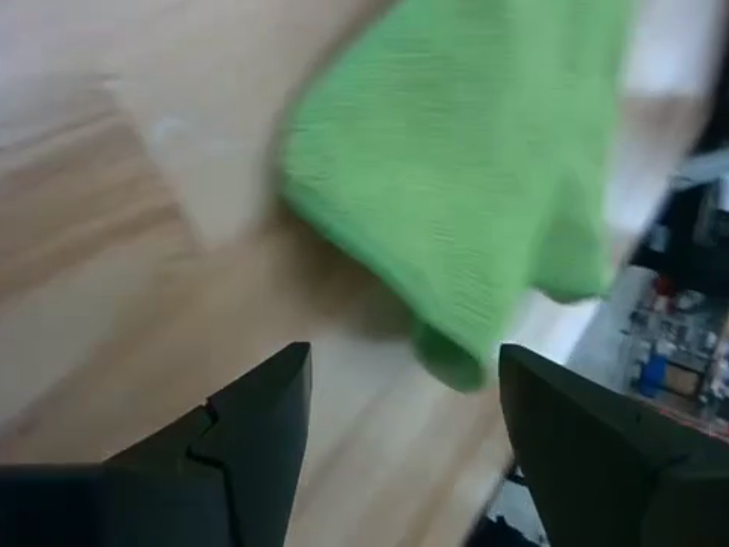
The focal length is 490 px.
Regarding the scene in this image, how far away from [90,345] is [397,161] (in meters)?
0.08

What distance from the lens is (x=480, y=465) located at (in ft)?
0.94

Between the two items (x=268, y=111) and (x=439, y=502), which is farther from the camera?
(x=439, y=502)

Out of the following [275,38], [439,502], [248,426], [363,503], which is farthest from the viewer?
[439,502]

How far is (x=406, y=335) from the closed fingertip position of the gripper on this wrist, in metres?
0.06

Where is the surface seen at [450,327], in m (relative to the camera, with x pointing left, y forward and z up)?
(-0.023, 0.131, -0.014)

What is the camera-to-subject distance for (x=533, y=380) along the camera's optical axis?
0.09 m

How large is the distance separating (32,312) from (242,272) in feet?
0.13

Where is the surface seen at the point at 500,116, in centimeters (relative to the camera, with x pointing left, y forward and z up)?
(-4.1, 14.9, 4.7)

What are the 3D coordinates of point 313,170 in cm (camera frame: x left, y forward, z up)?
(1.1, 11.0, 2.3)

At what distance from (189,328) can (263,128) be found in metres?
0.04

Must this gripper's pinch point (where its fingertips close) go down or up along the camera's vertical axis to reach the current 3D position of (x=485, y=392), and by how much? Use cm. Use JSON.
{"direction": "down", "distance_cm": 4.1}

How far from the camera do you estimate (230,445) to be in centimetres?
6.2

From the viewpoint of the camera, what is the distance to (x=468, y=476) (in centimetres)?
27.5

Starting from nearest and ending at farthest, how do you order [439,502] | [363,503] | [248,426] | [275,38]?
[248,426], [275,38], [363,503], [439,502]

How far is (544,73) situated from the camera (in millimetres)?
166

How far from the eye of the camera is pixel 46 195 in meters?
0.07

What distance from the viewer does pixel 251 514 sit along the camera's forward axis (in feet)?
0.22

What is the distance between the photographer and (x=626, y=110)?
0.29 m

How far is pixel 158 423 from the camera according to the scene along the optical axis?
0.10m

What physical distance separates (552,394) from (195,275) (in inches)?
2.80

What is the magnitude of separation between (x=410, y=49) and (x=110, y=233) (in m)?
0.08

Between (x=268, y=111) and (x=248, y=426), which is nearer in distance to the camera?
(x=248, y=426)

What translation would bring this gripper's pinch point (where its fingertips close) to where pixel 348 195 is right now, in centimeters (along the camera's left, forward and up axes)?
(1.3, 0.6, 3.8)

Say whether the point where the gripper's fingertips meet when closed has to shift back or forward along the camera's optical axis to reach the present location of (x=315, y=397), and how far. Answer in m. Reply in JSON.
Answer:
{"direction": "forward", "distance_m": 0.035}

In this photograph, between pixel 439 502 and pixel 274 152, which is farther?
pixel 439 502

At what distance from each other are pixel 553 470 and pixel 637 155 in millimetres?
327
